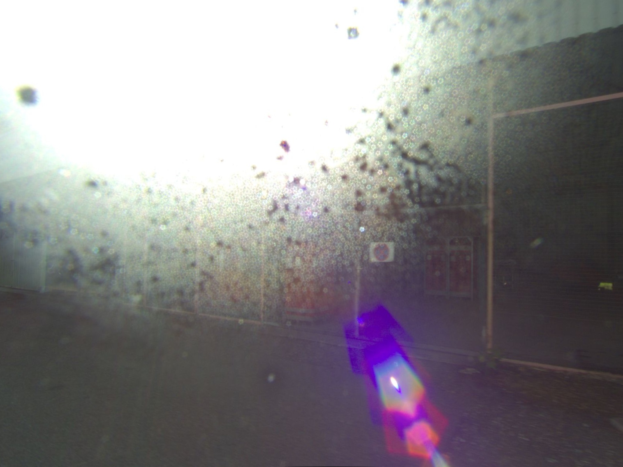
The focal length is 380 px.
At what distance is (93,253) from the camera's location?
18.0 meters

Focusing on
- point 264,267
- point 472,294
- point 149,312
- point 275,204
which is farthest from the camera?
point 472,294

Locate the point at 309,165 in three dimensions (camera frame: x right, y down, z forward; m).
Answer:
(-0.08, -2.70, 15.86)

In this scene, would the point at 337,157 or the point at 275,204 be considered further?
the point at 337,157

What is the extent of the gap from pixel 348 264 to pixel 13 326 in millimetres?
6813

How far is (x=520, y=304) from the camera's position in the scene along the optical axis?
10541 millimetres

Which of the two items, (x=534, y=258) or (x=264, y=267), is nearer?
(x=264, y=267)

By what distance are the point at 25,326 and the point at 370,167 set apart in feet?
39.3

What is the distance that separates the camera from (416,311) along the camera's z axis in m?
9.07

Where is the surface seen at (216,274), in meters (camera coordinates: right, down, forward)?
(-2.09, 0.88, 8.52)

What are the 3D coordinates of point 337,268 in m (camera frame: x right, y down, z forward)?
(0.58, 0.76, 8.60)

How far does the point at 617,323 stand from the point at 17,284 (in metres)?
18.4

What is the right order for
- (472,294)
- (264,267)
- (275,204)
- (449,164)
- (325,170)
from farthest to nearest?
1. (325,170)
2. (449,164)
3. (472,294)
4. (275,204)
5. (264,267)

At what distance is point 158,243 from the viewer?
947 cm

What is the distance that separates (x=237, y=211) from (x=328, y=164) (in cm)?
608

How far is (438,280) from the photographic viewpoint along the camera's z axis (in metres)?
11.8

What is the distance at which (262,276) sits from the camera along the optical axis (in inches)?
301

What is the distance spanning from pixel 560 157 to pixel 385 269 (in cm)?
772

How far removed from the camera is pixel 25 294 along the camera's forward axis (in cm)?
1245

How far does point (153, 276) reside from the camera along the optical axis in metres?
11.3

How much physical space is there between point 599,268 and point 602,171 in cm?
371

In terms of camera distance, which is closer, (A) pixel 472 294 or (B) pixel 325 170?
(A) pixel 472 294

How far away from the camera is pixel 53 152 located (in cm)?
1247
